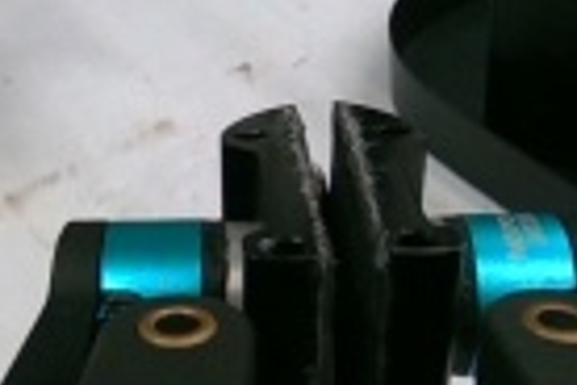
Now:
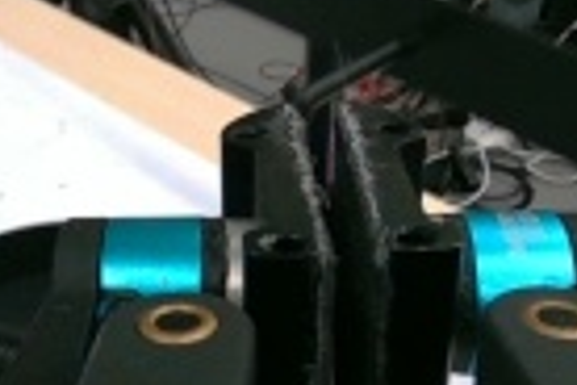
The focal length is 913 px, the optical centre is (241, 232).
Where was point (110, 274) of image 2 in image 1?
on the gripper
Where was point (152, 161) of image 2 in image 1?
out of view
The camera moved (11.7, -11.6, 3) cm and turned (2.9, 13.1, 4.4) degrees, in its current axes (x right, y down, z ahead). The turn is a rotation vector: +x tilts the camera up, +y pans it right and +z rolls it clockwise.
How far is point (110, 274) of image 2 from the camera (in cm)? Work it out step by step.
Match in image 1: it moves with the camera, so can't triangulate
Depth by eye ≈ 9.1 cm
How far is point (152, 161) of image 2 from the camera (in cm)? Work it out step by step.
Match in image 1: out of view, so can't triangulate
Depth by eye ≈ 48.6 cm
